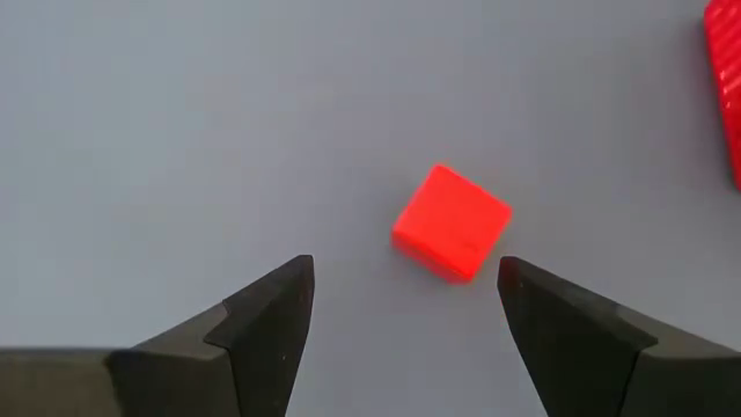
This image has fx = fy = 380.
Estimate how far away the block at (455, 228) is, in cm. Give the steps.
True size ~ 3.4 cm
Edges: (411, 199), (490, 251)
Apparent size = sqrt((490 - 411)**2 + (251 - 199)**2) = 95 px
Distance from the camera = focal length * true size / apparent size = 380 * 3.4 / 95 = 13.6 cm
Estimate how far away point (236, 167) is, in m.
0.173
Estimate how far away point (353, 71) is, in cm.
18.3
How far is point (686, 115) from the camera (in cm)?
17.6
